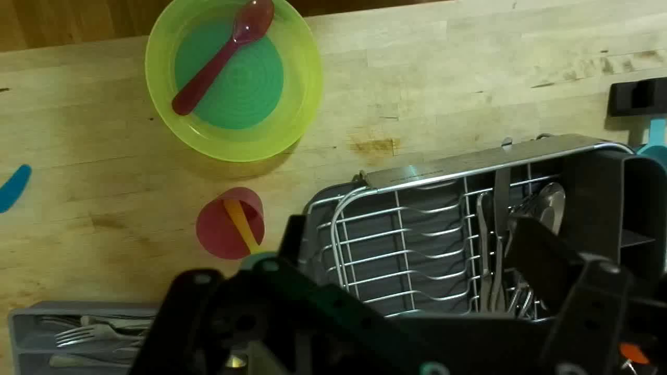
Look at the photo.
**Tell me the distance between the dish rack seen at x=468, y=161 and point x=24, y=27. Answer in mm.**
1464

**What's the camera's distance to point x=468, y=128 (mm)?**
508

**Any idea how far point x=183, y=149 is from point x=468, y=128 (mm)?**
373

**Give me the depth of point x=183, y=149. Answer in mm.**
489

**Tell me how far it is between point x=410, y=344 and point x=15, y=247. Answer in mm.**
616

**How distant is point x=151, y=284 from point x=156, y=129 (mm)?**
218

**Depth to the dish rack seen at x=468, y=161, please. Answer in mm.**
437

**quick check: point x=156, y=129 or point x=410, y=344 closer to cam?**
point x=410, y=344

